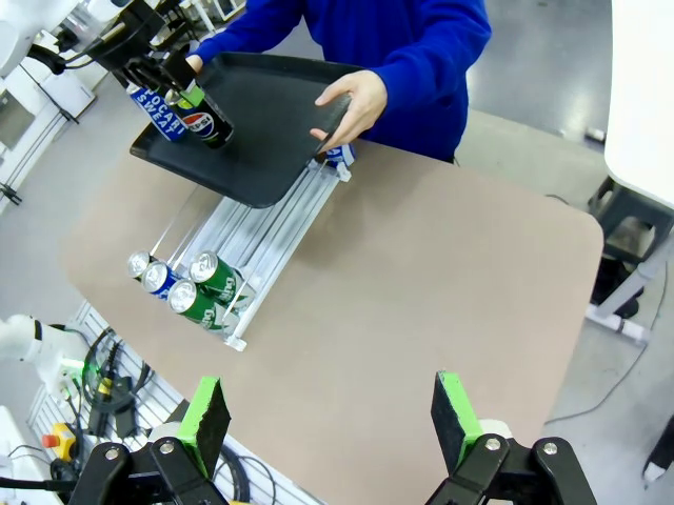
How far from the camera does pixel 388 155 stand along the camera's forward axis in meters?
0.71

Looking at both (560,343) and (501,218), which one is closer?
(560,343)

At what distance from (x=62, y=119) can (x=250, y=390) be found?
3966mm

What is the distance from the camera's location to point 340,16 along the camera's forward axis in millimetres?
593

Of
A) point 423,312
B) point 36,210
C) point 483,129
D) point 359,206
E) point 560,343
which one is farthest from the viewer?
point 36,210

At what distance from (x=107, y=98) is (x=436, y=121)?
3.48 m

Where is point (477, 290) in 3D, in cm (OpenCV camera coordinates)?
(21.5, 3.9, 53.8)

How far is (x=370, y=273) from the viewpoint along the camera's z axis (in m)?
0.63

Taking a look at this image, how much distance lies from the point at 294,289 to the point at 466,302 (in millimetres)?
298

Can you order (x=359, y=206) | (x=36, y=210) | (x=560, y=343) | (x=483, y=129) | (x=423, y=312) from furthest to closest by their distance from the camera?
(x=36, y=210) → (x=483, y=129) → (x=359, y=206) → (x=423, y=312) → (x=560, y=343)

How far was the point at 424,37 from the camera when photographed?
0.51m

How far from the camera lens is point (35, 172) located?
3.11 metres

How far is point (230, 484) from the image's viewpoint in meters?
0.57

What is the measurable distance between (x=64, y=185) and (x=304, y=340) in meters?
2.98

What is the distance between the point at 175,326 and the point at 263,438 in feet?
1.03

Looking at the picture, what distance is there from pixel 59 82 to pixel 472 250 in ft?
13.01

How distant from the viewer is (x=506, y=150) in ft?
5.27

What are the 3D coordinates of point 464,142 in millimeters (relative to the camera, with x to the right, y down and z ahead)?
(644, -588, 1716)

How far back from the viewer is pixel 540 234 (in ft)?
1.72

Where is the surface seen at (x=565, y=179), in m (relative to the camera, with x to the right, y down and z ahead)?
(1.015, -0.370, 1.431)

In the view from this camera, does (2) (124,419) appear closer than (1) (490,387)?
No

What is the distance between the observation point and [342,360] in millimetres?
589
